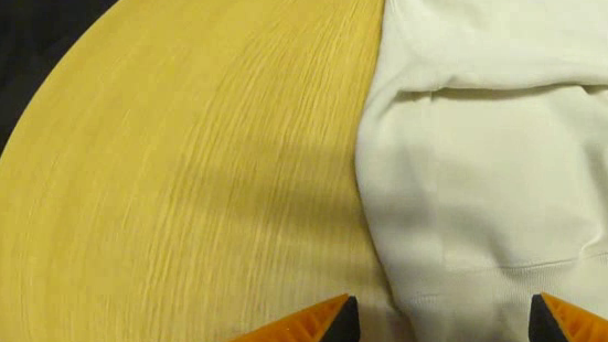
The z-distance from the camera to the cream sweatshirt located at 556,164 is 16.2 centimetres.
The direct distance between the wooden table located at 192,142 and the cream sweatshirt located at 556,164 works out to 21.6 centimetres.
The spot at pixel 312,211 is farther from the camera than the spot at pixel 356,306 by 3.6 centimetres.
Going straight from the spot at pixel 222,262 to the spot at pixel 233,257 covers 0.7 centimetres.
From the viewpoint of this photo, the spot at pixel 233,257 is 17.0 centimetres away.
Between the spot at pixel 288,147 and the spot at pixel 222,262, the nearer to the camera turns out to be the spot at pixel 222,262.
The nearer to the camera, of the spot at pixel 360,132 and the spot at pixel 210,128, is the spot at pixel 360,132.
